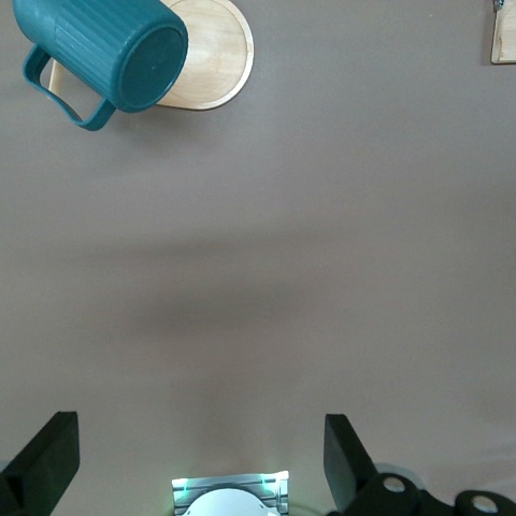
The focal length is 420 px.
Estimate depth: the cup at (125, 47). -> 26.3cm
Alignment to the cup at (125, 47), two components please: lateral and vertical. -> left 5.6cm, up 18.9cm
